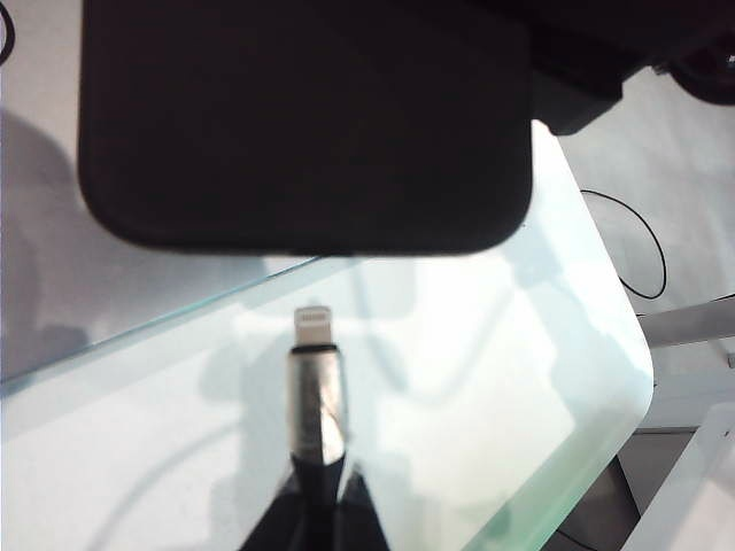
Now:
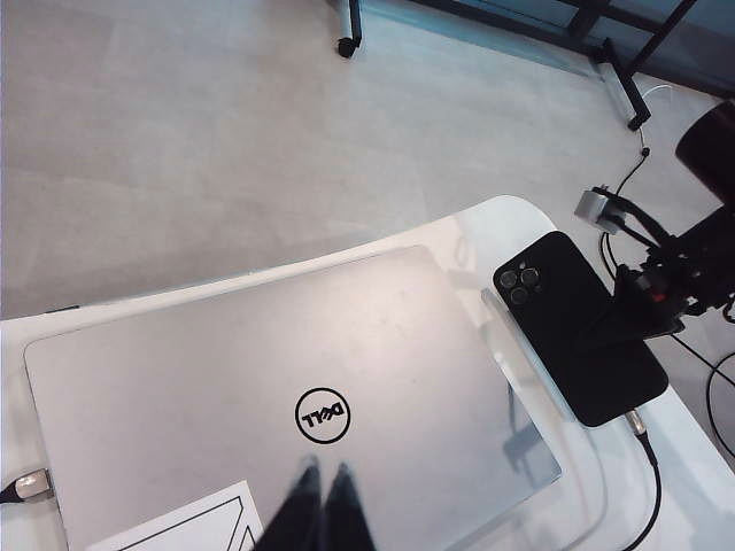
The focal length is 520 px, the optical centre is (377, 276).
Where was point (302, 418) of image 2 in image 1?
out of view
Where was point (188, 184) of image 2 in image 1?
out of view
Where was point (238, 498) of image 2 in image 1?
out of view
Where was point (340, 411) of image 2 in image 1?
out of view
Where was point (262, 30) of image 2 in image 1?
out of view
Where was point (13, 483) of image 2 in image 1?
out of view
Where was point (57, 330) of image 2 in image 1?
out of view
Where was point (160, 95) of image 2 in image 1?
out of view
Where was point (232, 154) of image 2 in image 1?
out of view
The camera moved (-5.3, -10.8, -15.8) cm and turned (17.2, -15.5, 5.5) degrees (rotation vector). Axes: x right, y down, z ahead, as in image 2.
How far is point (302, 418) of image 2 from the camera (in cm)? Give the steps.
In image 1: out of view, so can't triangulate
Depth ≈ 36.3 cm
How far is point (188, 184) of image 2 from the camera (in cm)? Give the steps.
In image 1: out of view, so can't triangulate
Depth ≈ 132.4 cm
